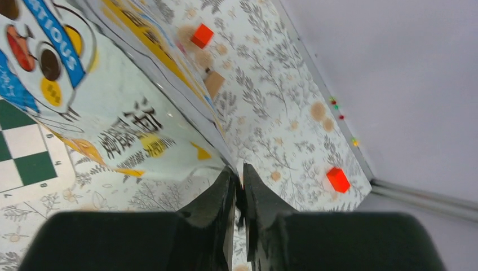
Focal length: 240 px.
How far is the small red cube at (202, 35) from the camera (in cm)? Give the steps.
Physical size ≈ 3.2 cm
Edge pixels: (196, 44), (208, 28)
Size in the image = √((208 - 196)² + (44 - 28)²) = 20 px
Depth = focal length × physical size / size in the image = 240 × 3.2 / 20 = 38.4 cm
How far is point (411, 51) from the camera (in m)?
0.351
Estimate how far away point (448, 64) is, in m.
0.327
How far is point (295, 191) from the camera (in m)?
0.495
